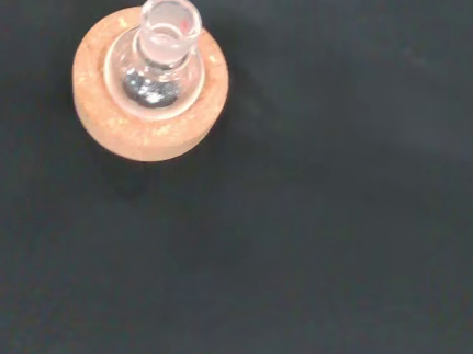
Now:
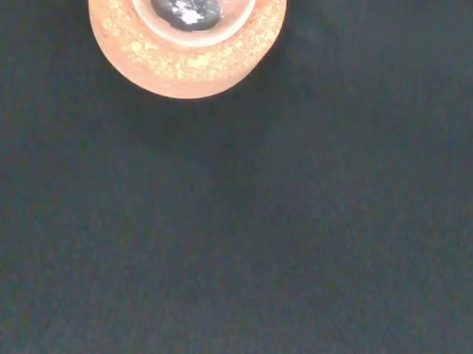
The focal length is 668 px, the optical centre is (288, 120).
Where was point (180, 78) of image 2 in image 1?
[146, 144]
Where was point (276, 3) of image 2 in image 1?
[220, 84]
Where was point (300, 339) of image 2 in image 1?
[250, 353]
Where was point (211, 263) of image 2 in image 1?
[175, 294]
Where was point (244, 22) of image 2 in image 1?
[195, 99]
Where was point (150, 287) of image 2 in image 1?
[126, 315]
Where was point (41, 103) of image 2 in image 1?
[36, 171]
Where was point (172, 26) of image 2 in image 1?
[140, 105]
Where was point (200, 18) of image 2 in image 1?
[161, 97]
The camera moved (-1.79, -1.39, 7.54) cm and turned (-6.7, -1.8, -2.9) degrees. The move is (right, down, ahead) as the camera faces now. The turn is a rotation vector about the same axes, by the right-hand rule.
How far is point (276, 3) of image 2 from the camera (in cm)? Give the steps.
Match in image 1: (220, 84)
Lens distortion: small
With the camera's turn undone = (220, 84) rotated by (6.7, 1.8, 2.9) degrees = (244, 2)
Parallax in x = 244 - 276 = -32 px
Pixels from centre = 244 - 288 = -44 px
Depth = (focal length × move right - pixels from centre × move ahead) / parallax = (668 × (-1.79) - (-44) × 7.54) / (-32) = (-1195.72 - (-331.76)) / (-32) = -863.96 / (-32) = 27.0 cm
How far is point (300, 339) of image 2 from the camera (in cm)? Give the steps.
Match in image 1: (250, 353)
Lens distortion: small
With the camera's turn undone = (250, 353) rotated by (6.7, 1.8, 2.9) degrees = (263, 267)
Parallax in y = 267 - 339 = -72 px
Pixels from centre = 267 - 120 = 147 px
Depth = (focal length × move down - pixels from centre × move ahead) / parallax = (668 × (-1.39) - 147 × 7.54) / (-72) = (-928.52 - 1108.38) / (-72) = -2036.9 / (-72) = 28.3 cm
